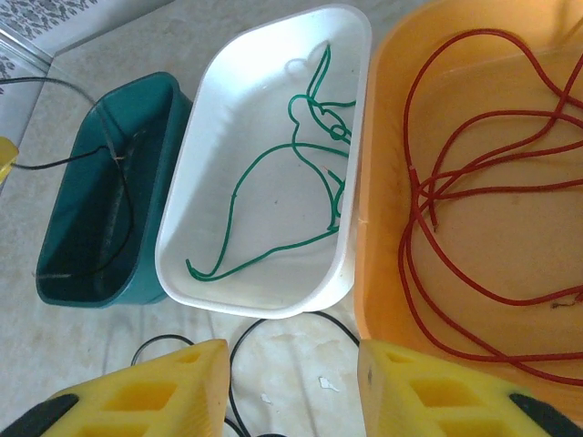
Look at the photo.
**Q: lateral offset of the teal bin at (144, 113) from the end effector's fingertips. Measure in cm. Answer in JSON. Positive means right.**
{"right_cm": -17.7}

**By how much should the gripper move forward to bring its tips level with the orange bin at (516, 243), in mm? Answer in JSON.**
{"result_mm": 123}

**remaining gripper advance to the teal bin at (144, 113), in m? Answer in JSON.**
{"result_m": 0.376}

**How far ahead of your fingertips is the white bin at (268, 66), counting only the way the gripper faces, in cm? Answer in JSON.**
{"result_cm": 30.8}

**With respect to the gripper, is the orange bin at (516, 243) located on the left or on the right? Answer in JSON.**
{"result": "right"}

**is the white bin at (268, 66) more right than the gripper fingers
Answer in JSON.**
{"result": false}

